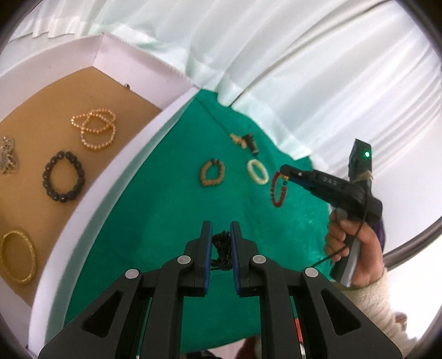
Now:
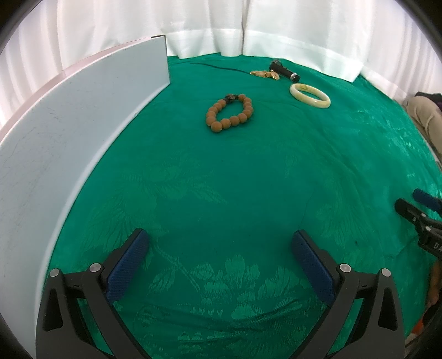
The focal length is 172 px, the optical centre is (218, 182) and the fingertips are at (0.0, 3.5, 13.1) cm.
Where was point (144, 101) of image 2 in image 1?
[164, 136]
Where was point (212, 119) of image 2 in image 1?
[203, 177]
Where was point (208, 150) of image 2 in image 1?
[198, 197]
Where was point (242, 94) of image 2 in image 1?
[221, 162]
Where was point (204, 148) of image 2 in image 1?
[196, 196]
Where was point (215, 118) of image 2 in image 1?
[204, 177]
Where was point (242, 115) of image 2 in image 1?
[217, 180]
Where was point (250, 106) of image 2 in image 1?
[223, 174]
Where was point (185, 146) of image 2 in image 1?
[187, 190]
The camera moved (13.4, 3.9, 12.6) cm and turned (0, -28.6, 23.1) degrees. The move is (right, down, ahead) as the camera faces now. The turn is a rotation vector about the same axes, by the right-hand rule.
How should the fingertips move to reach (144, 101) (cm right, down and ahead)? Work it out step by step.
Same point in image 1: (164, 136)
Lens distortion: significant, but it mostly cancels in the depth
With the camera's turn undone = (164, 136) rotated by (0, 28.6, -23.1) degrees = (237, 145)
Disparity in x = 237 - 144 = 93 px
Pixels from centre = 237 - 218 = 19 px
Depth = (focal length * move right - pixels from centre * move ahead) / disparity = (172 * 13.4 - 19 * 12.6) / 93 = (2304.8 - 239.4) / 93 = 2065.4 / 93 = 22.2 cm
Right of the camera ~ -11.2 cm
Down from the camera ~ -12.3 cm
Offset = (right, down, depth) - fingertips = (-11.2, -12.3, 22.2) - (0.0, 3.5, 13.1) = (-11.2, -15.8, 9.1) cm
Would the fingertips close on that exact spot? no
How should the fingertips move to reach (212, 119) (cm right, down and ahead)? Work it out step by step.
Same point in image 1: (203, 177)
Lens distortion: small
With the camera's turn undone = (203, 177) rotated by (0, 28.6, -23.1) degrees = (290, 165)
Disparity in x = 290 - 212 = 78 px
Pixels from centre = 290 - 218 = 72 px
Depth = (focal length * move right - pixels from centre * move ahead) / disparity = (172 * 13.4 - 72 * 12.6) / 78 = (2304.8 - 907.2) / 78 = 1397.6 / 78 = 17.9 cm
Right of the camera ~ -0.6 cm
Down from the camera ~ -6.9 cm
Offset = (right, down, depth) - fingertips = (-0.6, -6.9, 17.9) - (0.0, 3.5, 13.1) = (-0.6, -10.4, 4.8) cm
Would the fingertips close on that exact spot? no
